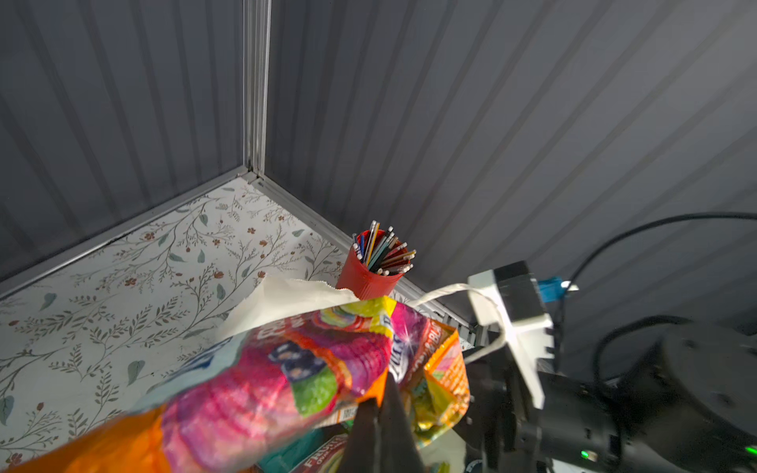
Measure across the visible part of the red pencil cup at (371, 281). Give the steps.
True size ~ 9.5 cm
Opposite edges: (343, 267), (390, 291)
Apparent size = sqrt((390 - 343)**2 + (291 - 267)**2) = 53 px
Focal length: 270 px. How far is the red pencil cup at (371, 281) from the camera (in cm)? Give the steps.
Distance = focal length * true size / apparent size = 270 * 9.5 / 53 = 48.4 cm
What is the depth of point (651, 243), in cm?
41.9
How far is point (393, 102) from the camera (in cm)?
48.5
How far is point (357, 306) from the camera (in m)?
0.105
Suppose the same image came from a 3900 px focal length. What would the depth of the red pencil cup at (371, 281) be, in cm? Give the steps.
Distance = focal length * true size / apparent size = 3900 * 9.5 / 53 = 699.1 cm
